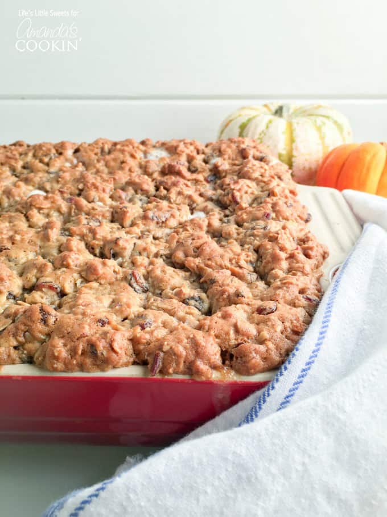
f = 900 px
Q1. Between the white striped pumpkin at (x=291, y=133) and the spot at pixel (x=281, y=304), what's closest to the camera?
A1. The spot at pixel (x=281, y=304)

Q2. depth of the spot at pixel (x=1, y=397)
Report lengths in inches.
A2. 14.4 in

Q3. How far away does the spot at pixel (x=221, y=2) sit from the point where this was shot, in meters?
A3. 0.706 m

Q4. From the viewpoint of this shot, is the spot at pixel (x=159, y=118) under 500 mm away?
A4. No

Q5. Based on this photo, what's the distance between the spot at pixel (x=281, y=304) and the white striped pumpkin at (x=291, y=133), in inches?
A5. 10.6 in

